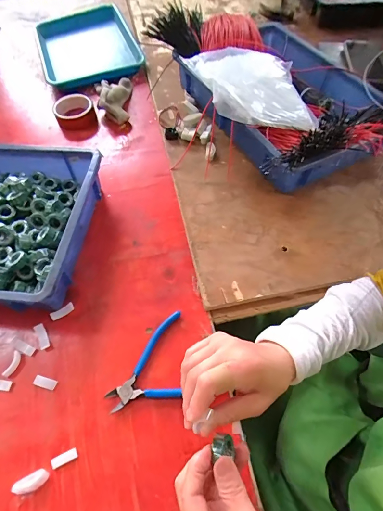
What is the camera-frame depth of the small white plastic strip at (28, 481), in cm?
35.8
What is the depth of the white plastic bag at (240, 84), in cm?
58.8
